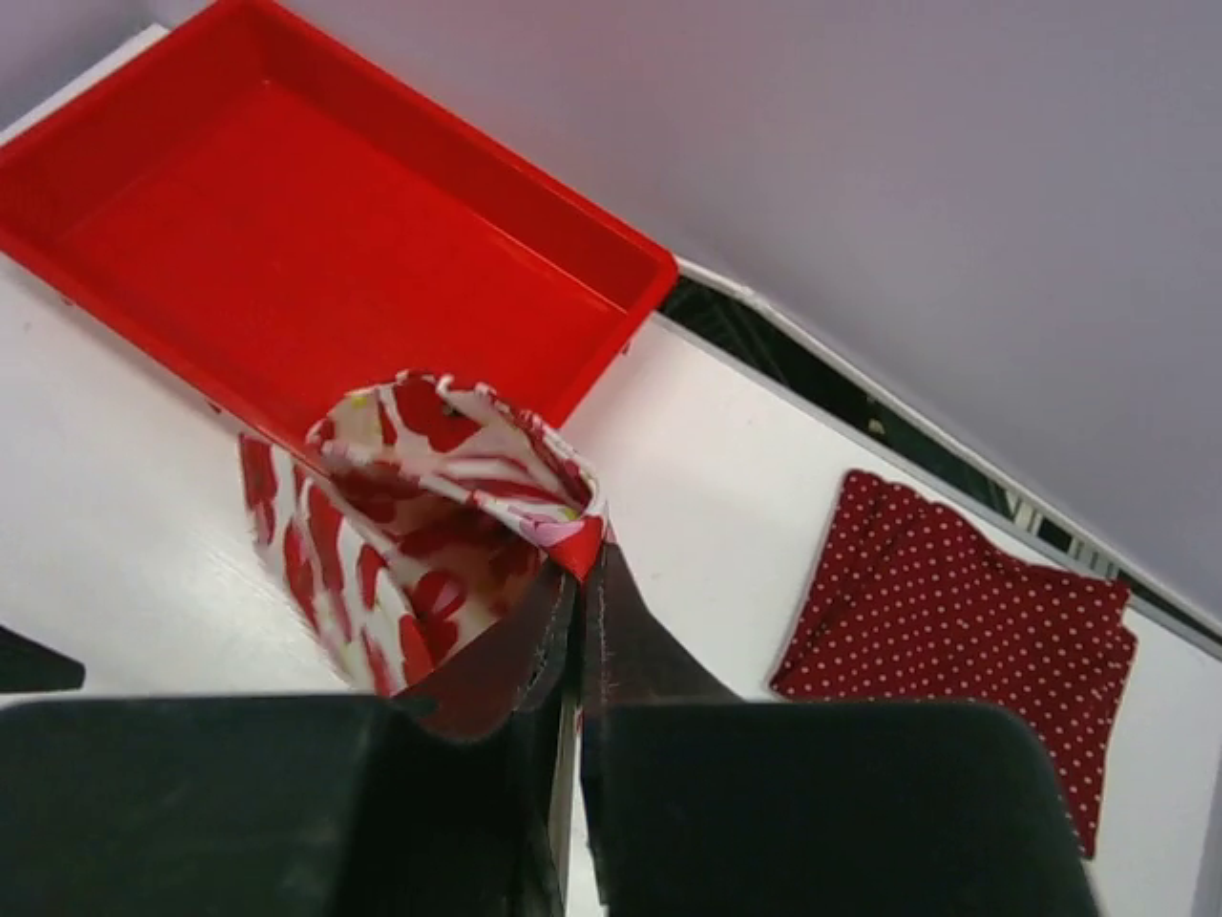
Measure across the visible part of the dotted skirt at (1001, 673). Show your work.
Physical span ~ 24.5 cm
Edge pixels: (810, 585), (1113, 725)
Apparent span = sqrt((1113 - 810)**2 + (725 - 585)**2) = 334 px
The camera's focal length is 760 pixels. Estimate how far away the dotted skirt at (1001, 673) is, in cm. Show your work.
Depth = focal length * physical span / apparent span = 760 * 24.5 / 334 = 55.7 cm
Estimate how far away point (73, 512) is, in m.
0.508
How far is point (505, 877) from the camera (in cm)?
6.0
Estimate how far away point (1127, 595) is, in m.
0.568
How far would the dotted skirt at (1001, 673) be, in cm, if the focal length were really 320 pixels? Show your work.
Depth = focal length * physical span / apparent span = 320 * 24.5 / 334 = 23.5 cm
